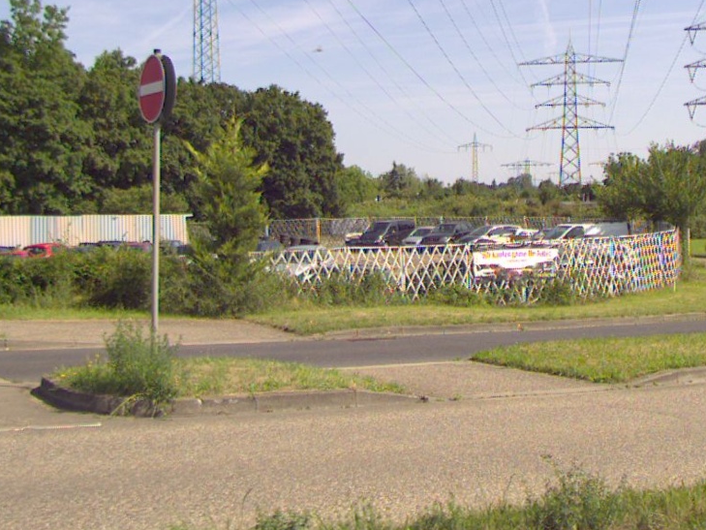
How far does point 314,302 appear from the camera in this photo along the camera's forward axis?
20.6 m

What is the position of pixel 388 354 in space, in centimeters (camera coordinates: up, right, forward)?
(-117, 50, 1306)

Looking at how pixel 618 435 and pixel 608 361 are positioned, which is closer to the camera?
pixel 618 435

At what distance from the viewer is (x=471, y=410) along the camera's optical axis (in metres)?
8.52

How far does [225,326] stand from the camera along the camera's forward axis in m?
16.4

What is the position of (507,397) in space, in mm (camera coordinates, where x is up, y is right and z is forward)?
(-1260, 1541, 9416)

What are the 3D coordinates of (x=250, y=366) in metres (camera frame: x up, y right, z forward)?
(-0.96, -1.01, 9.47)

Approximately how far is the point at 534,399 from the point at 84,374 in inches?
165

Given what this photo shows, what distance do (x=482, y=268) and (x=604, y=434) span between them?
18.5 metres

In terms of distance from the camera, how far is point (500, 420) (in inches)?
312

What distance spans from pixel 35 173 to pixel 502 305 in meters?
62.4

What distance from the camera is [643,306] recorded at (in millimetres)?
22479

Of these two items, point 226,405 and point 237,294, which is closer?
point 226,405

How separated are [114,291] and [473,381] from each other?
11849 millimetres

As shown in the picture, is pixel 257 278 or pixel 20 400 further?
pixel 257 278

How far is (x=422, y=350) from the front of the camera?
13.9 meters

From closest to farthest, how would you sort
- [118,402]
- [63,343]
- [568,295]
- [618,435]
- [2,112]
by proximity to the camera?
[618,435] → [118,402] → [63,343] → [568,295] → [2,112]

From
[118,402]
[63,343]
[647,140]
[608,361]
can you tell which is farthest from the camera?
[647,140]

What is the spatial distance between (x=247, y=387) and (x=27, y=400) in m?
1.85

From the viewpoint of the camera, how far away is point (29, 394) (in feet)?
27.7

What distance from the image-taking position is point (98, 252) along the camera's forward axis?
832 inches

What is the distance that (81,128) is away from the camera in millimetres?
78582

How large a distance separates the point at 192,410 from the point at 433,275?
17.5 m
